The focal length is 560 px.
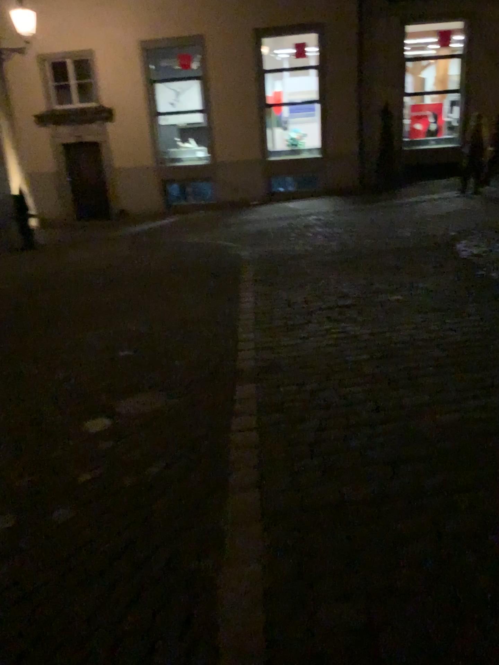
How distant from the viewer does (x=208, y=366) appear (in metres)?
3.91

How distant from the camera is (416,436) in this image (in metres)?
2.66

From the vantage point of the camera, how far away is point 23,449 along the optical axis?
9.52ft

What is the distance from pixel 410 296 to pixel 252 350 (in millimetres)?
1666

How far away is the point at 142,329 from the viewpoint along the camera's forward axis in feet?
15.9

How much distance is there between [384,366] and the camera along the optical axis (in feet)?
11.6

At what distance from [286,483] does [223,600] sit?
0.68 metres

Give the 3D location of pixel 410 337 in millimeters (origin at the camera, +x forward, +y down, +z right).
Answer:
(3943, 89, 1152)

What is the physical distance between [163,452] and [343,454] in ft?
2.94

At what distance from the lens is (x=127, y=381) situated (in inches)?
148

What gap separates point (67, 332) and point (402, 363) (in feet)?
9.68

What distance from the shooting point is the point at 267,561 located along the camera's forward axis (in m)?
1.98

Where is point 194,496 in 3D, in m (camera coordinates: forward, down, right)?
(2.42, 0.75, -0.23)

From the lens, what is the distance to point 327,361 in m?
3.73

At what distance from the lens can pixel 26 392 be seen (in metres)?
3.68

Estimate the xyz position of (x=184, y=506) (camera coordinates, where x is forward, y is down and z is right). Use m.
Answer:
(2.35, 0.77, -0.27)
